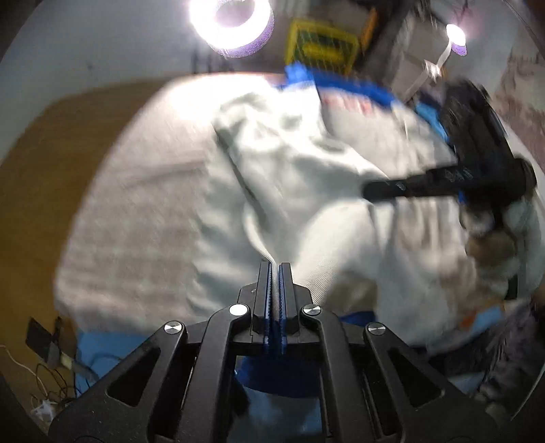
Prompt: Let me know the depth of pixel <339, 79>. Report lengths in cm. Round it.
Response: 51cm

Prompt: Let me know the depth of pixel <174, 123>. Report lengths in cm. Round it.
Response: 34cm

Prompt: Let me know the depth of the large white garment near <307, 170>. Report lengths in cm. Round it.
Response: 26cm

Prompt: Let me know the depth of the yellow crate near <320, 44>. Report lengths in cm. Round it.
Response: 76cm

